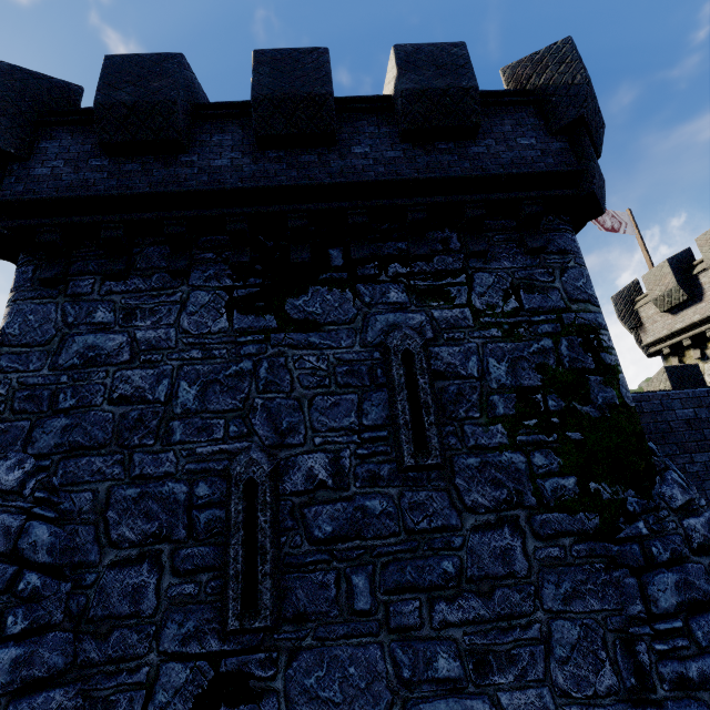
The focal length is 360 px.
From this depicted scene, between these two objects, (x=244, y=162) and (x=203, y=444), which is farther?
(x=244, y=162)

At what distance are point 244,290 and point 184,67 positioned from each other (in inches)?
165

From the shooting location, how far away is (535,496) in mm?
4848

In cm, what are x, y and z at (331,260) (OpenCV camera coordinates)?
(-41, -161, 604)

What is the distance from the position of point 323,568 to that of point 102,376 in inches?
165

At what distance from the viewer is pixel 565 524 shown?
187 inches

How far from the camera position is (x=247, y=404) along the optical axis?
5.20 m

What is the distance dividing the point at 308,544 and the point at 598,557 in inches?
148

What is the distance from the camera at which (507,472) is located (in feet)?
16.2

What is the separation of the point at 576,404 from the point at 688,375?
459 inches

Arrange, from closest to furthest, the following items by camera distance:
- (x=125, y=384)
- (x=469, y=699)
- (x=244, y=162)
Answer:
1. (x=469, y=699)
2. (x=125, y=384)
3. (x=244, y=162)

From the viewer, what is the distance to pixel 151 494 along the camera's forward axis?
15.7ft

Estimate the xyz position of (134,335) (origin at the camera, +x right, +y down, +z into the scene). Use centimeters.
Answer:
(-343, -30, 552)

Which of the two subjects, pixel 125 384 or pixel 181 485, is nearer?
pixel 181 485

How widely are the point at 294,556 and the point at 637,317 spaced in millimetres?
18786

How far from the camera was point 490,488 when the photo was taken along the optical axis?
16.0 ft

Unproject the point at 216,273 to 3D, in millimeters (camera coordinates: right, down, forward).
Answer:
(-2301, -1358, 5914)

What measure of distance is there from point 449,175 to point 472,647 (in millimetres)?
6759

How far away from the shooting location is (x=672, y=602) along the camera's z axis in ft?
14.2

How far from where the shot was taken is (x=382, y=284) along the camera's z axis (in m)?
5.90

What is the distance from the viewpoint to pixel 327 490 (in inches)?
190

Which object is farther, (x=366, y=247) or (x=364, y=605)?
(x=366, y=247)

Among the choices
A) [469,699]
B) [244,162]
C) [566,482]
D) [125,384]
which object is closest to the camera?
[469,699]
